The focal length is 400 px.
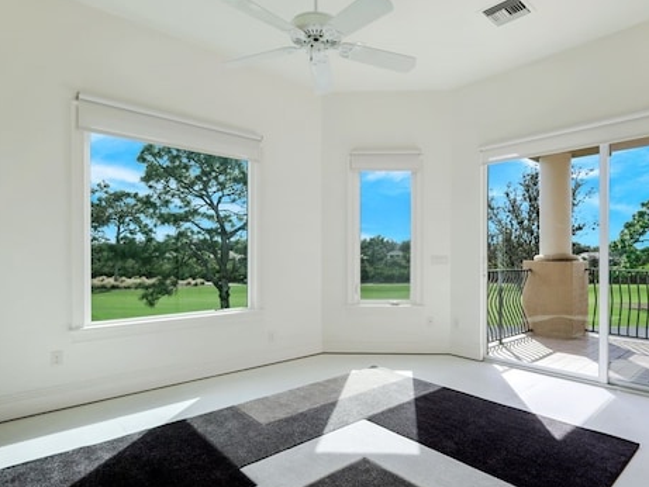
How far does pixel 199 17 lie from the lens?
11.3 feet

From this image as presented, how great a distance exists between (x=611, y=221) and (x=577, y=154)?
74 cm

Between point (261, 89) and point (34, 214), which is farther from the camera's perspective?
point (261, 89)

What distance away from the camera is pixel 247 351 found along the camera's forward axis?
4.21m

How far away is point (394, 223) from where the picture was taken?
4875mm

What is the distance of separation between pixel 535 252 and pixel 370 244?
1.85 meters

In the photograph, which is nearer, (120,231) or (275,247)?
(120,231)

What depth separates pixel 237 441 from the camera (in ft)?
8.20

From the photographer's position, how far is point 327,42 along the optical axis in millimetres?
2450

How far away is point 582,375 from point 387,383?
1.86 meters

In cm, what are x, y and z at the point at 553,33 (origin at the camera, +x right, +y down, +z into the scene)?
(200, -182, 343)

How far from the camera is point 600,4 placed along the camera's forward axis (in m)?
3.03

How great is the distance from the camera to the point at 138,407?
3137mm

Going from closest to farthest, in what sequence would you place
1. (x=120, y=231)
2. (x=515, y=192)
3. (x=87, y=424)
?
(x=87, y=424)
(x=120, y=231)
(x=515, y=192)

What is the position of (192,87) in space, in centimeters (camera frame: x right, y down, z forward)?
(-123, -145, 393)

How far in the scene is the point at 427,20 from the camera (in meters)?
3.31

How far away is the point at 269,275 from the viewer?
443 centimetres

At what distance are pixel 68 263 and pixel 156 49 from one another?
6.52ft

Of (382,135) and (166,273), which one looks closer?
(166,273)

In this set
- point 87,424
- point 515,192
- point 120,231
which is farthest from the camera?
point 515,192

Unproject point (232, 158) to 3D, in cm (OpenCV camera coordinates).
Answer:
(-93, -87, 428)

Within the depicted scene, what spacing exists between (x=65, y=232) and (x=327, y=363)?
267 centimetres

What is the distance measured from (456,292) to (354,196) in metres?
1.67
